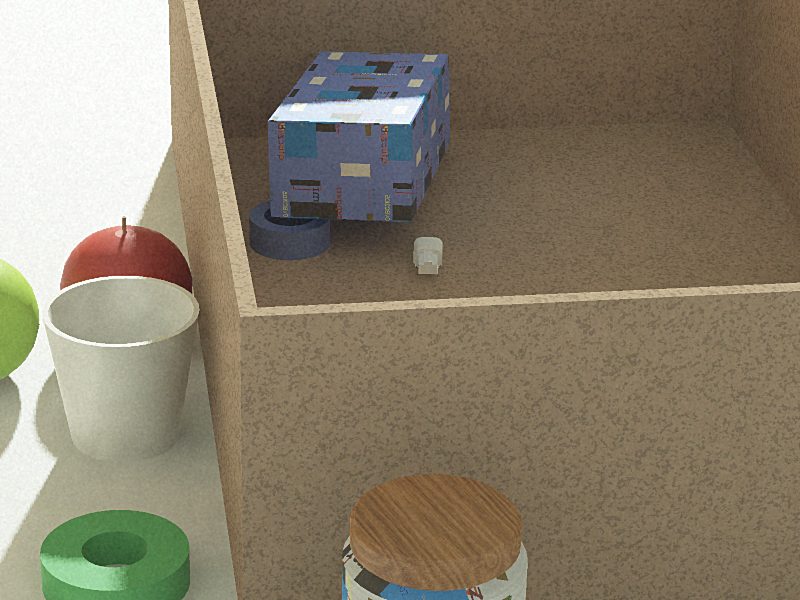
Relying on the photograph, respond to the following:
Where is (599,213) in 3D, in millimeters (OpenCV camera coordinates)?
(129, -56, 1540)

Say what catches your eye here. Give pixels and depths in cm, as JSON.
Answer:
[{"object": "box", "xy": [360, 137], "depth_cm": 144.2}]

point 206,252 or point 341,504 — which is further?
point 206,252

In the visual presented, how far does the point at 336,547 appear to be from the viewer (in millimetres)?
1096

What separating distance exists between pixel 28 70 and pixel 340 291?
0.431 metres

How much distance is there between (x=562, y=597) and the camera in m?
1.127

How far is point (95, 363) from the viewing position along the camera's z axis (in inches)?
47.92

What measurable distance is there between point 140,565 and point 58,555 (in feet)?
0.133

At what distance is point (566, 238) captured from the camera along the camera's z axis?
4.939ft

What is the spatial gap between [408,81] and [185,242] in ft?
0.582

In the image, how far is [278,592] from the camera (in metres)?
1.103

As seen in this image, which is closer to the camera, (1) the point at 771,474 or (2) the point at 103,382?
(1) the point at 771,474

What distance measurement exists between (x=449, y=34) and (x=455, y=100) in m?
0.049

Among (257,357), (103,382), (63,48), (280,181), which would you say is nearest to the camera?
(257,357)

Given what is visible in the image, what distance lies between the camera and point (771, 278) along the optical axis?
146.0 centimetres

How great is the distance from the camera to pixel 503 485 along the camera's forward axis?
1094mm

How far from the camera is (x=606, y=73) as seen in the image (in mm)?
1656

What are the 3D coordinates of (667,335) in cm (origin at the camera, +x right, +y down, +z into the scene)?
(12.0, 1.6, 107.0)
